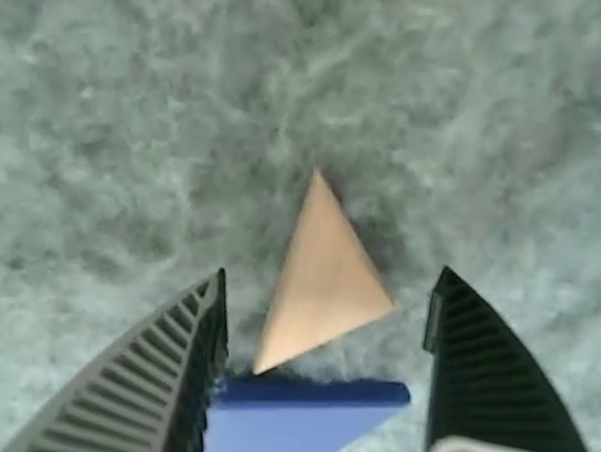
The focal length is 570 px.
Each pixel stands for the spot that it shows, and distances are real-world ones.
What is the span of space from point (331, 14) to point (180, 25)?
0.028m

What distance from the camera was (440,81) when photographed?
112mm

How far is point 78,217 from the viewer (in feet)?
0.405

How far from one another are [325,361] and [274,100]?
6.6 centimetres

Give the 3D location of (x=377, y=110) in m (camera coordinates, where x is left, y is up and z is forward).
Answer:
(-0.015, 0.023, 0.114)

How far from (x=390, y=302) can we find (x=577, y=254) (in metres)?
0.043

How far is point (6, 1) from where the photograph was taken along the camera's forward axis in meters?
0.104

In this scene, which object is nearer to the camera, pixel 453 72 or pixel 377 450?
pixel 453 72

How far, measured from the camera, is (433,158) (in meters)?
0.118

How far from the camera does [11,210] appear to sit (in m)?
0.123

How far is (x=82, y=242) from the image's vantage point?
0.126 m

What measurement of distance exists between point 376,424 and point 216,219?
0.063 meters

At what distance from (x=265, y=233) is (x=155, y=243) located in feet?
0.082

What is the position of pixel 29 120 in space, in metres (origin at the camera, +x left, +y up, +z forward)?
(0.055, 0.021, 0.114)

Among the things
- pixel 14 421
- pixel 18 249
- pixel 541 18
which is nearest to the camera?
pixel 541 18

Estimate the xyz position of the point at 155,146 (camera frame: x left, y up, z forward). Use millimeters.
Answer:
(30, 16, 116)

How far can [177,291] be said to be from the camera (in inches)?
5.17

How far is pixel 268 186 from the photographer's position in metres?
0.120

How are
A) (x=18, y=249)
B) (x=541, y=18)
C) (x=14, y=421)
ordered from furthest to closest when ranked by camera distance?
(x=14, y=421) → (x=18, y=249) → (x=541, y=18)

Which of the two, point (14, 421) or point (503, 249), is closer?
point (503, 249)

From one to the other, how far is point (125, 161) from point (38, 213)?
2.4 centimetres

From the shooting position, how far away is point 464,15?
106mm

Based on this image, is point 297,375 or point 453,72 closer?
point 453,72
